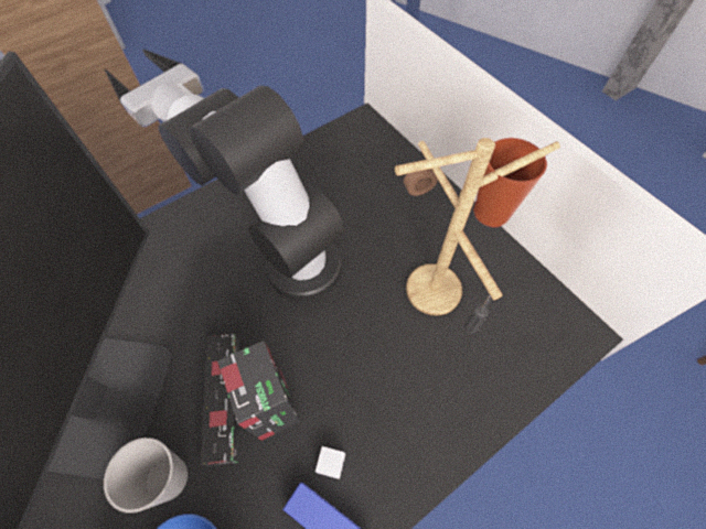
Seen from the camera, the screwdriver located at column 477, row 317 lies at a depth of 65.0 cm.
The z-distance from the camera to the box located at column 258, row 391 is 57.4 cm.
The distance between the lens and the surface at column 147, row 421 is 70.4 cm.
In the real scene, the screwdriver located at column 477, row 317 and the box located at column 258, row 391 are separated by 33.3 cm, point to point.
